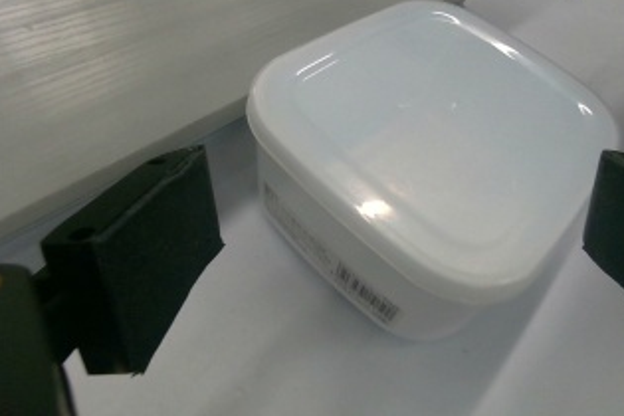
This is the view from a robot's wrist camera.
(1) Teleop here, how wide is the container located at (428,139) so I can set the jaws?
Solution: 11.2 cm
